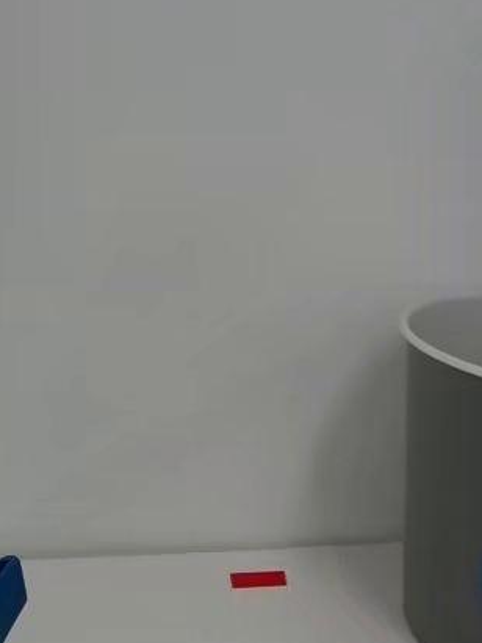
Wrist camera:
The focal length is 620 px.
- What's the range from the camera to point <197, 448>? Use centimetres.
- Approximately 49.8 cm.
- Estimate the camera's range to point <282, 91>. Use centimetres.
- Approximately 43.1 cm.
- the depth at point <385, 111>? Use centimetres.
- Approximately 43.9 cm.
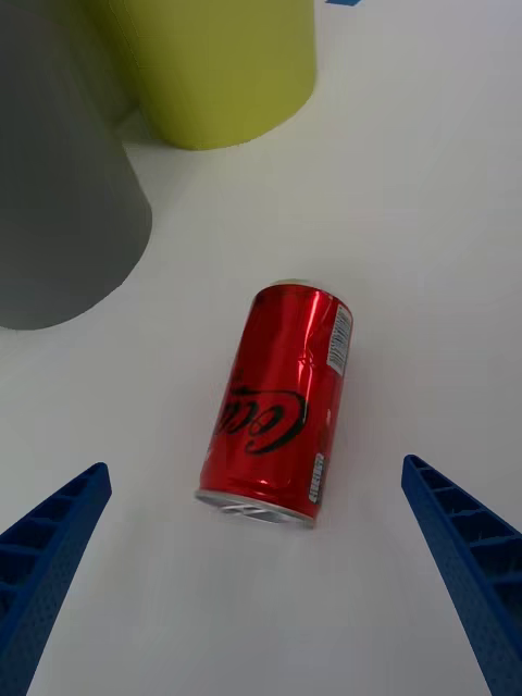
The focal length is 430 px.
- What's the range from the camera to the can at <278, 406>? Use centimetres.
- Approximately 17.2 cm.
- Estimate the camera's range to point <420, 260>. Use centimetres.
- Approximately 24.9 cm.
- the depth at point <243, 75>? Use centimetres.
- Approximately 30.9 cm.
